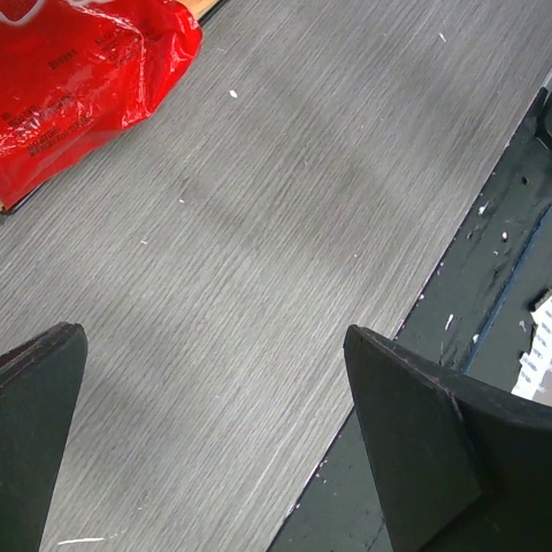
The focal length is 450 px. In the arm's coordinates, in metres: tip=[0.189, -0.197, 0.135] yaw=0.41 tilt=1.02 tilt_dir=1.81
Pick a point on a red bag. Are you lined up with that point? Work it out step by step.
Red bag: at (24, 89)
Spot straight below the gripper: (159, 333)
Gap right in the picture ≈ -0.069 m
Gap up in the picture ≈ 0.100 m
Picture right, in the arm's axes = (cos(yaw), sin(yaw)) = (cos(0.41), sin(0.41)) = (0.917, 0.399)
Picture up, in the arm's axes = (-sin(yaw), cos(yaw)) = (-0.399, 0.917)
Move = gap right × picture right + gap up × picture up = -0.069 × (0.917, 0.399) + 0.100 × (-0.399, 0.917) = (-0.103, 0.064) m
New position = tip + move = (0.189, -0.197) + (-0.103, 0.064) = (0.086, -0.133) m
Distance to move = √((-0.103)² + 0.064²) = 0.121 m
Lined up (within 0.02 m)? 0.121 ≥ 0.02, so no
